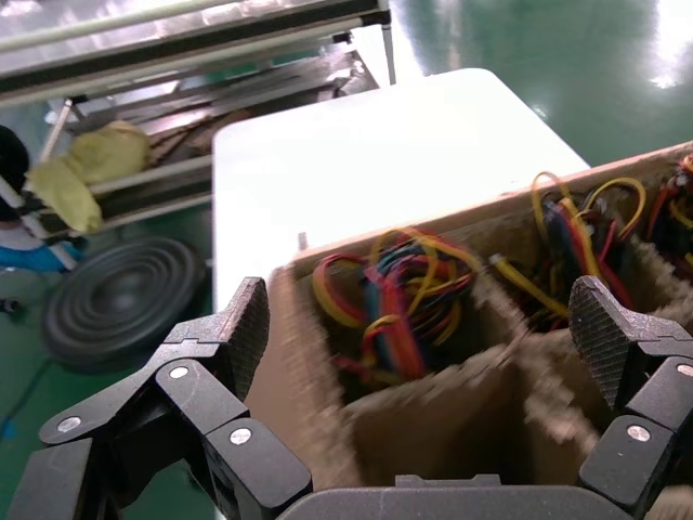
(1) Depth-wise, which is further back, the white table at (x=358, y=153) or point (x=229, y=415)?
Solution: white table at (x=358, y=153)
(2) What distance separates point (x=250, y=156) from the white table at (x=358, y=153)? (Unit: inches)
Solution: 8.1
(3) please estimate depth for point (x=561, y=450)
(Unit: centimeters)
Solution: 18.9
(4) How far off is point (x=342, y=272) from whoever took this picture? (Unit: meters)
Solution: 0.258
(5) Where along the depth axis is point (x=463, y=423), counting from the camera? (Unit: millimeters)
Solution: 235
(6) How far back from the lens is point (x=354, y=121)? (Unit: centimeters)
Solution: 89.8
